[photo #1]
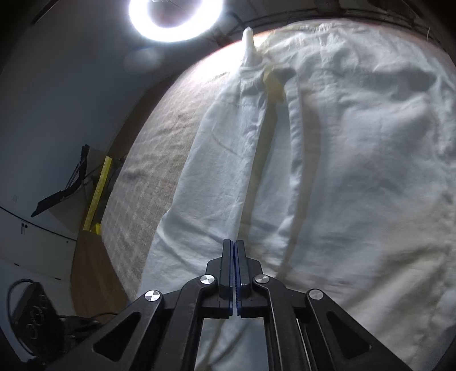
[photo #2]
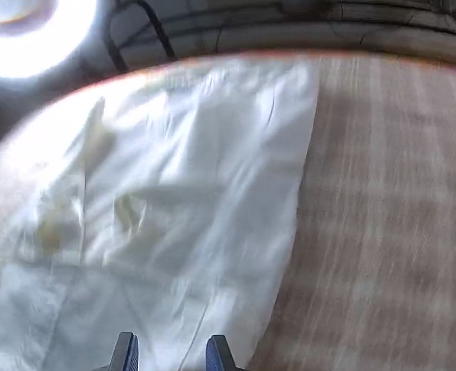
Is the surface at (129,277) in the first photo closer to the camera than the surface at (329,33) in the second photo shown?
Yes.
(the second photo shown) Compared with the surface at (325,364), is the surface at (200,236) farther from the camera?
Yes.
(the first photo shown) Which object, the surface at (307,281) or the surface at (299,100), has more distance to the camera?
The surface at (299,100).
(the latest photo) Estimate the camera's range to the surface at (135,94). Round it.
17 inches.
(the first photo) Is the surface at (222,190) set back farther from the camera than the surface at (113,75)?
No.
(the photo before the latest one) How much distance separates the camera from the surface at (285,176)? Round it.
6 inches.
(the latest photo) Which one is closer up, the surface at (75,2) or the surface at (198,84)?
The surface at (198,84).
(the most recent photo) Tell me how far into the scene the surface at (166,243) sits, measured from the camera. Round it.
8 inches.
